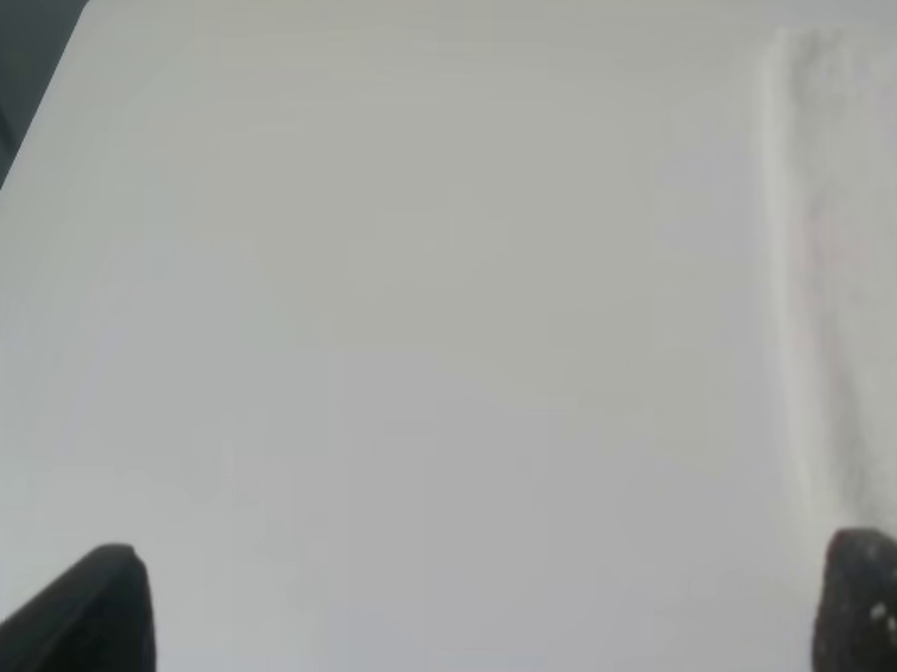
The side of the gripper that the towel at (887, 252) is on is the right.
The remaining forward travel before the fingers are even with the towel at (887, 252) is 14.7in.
